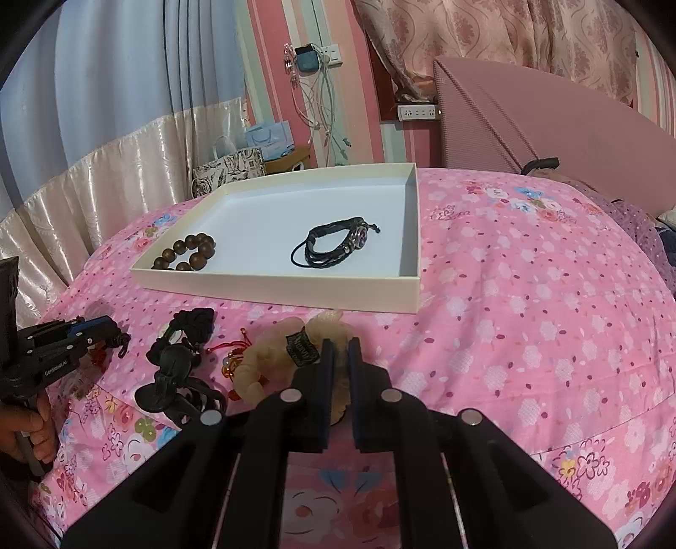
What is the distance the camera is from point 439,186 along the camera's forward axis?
0.32 metres

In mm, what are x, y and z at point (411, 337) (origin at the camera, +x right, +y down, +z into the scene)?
(48, 39, 162)

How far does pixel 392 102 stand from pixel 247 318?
0.97 m

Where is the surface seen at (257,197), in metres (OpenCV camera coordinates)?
(-0.136, -0.133, 0.406)

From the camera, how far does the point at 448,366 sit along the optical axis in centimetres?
13.8

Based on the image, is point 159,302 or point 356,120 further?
point 356,120

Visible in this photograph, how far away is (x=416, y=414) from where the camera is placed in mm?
63

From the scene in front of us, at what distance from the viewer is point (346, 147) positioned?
969mm

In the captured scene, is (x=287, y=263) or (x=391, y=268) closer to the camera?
(x=391, y=268)

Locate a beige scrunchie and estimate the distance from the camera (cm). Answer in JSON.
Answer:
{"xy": [271, 359], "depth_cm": 12.3}

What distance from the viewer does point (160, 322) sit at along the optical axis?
8.46 inches

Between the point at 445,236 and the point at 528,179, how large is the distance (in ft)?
0.86

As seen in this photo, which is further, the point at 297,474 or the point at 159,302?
the point at 159,302

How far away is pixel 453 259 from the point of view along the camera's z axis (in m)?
0.20

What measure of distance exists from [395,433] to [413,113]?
1.02m

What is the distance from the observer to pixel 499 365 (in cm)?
12.8

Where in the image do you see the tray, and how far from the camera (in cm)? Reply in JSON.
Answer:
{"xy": [296, 292], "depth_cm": 19.0}

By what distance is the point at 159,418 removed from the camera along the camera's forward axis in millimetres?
132

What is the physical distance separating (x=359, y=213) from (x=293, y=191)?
145mm
